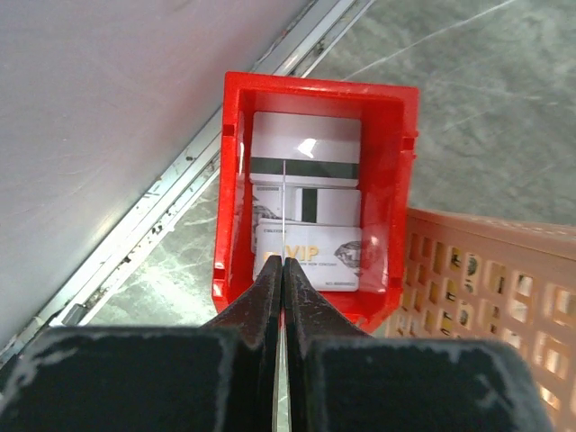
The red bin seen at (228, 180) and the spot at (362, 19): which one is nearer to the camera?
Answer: That would be the red bin seen at (228, 180).
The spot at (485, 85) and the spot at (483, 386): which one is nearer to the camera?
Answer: That would be the spot at (483, 386).
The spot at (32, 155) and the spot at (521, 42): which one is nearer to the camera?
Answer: That would be the spot at (32, 155).
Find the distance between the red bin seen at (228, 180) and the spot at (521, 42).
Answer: roughly 27 centimeters
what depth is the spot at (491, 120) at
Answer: Depth: 29 centimeters.
